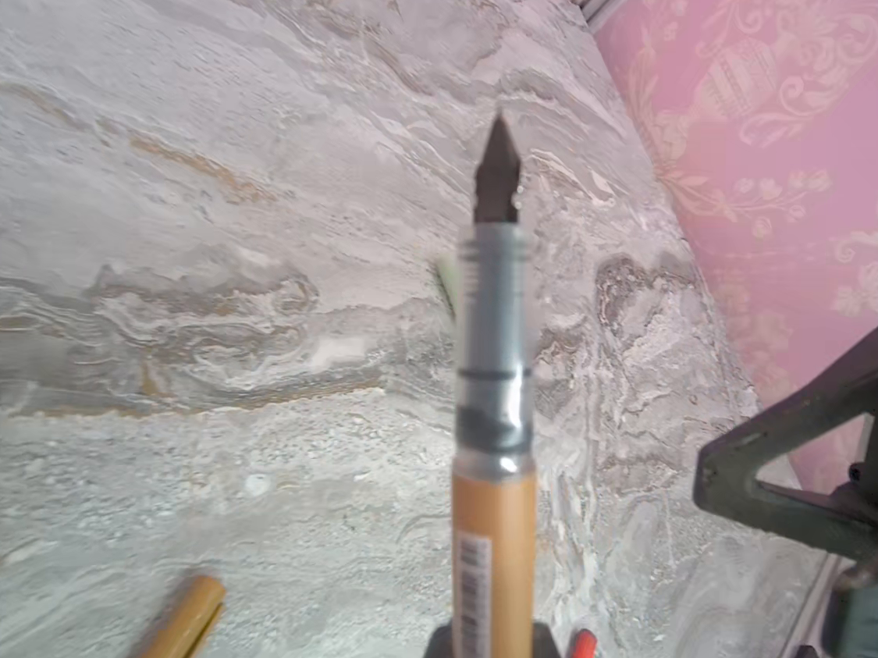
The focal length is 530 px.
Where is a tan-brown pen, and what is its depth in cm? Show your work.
Position in the image: (493, 353)
Opposite edges: (453, 471), (534, 471)
Apparent span = 534 - 453 = 81 px
Physical span ≈ 1.1 cm
Depth = focal length · physical span / apparent span = 530 · 1.1 / 81 = 7.2 cm
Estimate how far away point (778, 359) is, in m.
0.68
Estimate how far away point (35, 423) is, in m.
0.21
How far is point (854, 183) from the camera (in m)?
0.59
